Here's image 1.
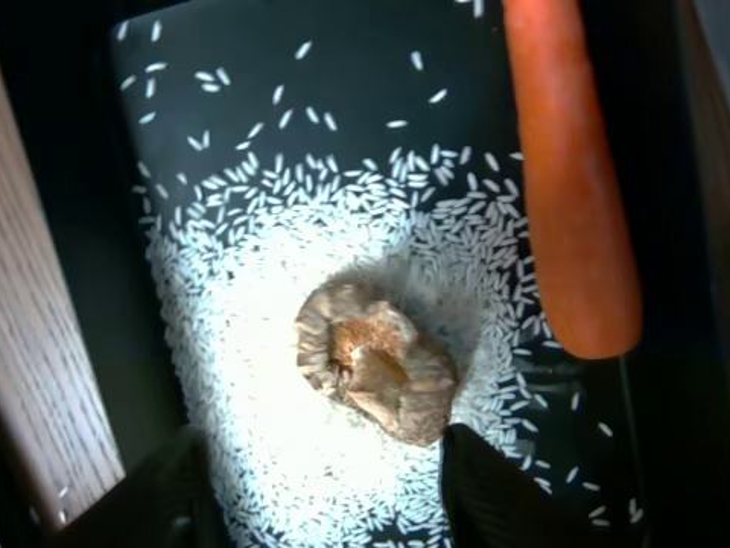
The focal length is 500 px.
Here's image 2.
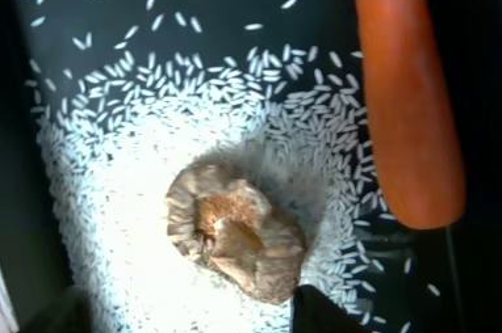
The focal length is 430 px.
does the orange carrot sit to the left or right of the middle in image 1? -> right
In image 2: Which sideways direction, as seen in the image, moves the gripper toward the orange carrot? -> right
